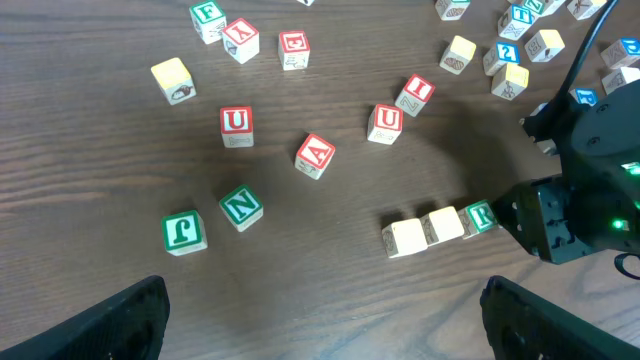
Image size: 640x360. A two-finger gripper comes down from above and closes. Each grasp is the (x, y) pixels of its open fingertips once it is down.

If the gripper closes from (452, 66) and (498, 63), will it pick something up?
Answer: No

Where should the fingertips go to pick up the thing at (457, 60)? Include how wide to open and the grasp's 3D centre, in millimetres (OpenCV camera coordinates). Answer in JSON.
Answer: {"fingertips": [[434, 51], [471, 68]], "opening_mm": 54, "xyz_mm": [173, -160, 426]}

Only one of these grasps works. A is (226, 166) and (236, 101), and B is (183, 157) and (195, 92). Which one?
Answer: A

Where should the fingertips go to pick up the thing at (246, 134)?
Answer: [[212, 133], [263, 131]]

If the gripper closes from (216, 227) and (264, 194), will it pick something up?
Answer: Yes

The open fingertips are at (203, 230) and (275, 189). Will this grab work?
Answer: No

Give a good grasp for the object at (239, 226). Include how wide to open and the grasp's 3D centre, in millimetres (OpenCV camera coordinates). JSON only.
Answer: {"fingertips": [[219, 229], [263, 195]], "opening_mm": 52, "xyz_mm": [-76, 30, 308]}

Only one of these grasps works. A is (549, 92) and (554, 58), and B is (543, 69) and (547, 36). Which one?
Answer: B

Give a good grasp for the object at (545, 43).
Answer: [[528, 55], [556, 59]]

